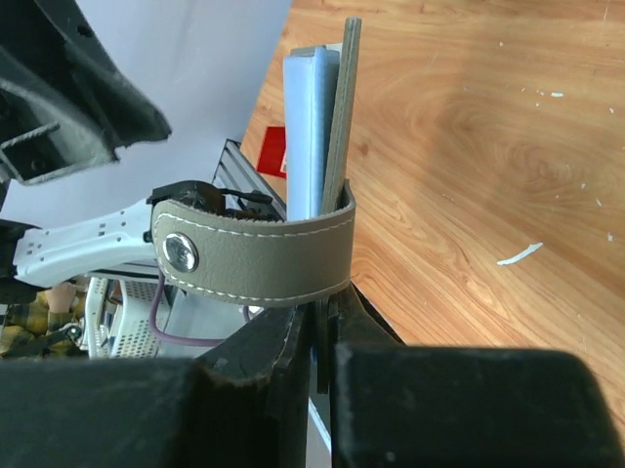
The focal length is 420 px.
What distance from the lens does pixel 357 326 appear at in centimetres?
9.4

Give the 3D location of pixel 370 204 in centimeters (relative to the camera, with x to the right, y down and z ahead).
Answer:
(5.7, -2.9, 40.4)

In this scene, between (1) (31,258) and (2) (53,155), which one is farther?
(1) (31,258)

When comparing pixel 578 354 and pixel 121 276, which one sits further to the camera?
pixel 121 276

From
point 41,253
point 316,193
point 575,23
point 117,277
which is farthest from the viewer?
point 117,277

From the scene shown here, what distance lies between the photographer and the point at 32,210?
2.354 feet

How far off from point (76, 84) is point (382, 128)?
0.264 m

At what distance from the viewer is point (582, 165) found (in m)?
0.238

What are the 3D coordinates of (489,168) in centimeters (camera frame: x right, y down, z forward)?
(12.8, -4.8, 29.4)

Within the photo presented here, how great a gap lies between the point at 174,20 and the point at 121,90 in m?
0.526

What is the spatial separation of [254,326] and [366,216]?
0.320 metres

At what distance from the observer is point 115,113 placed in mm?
226

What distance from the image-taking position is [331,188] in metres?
0.106

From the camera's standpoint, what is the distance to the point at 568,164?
0.245 m

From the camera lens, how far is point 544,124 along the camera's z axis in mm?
263

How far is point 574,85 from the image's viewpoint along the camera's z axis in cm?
24.9

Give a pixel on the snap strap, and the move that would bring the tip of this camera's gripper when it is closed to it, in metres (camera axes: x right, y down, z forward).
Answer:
(257, 259), offset (-0.016, -0.012, -0.057)

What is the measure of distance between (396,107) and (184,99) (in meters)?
0.457
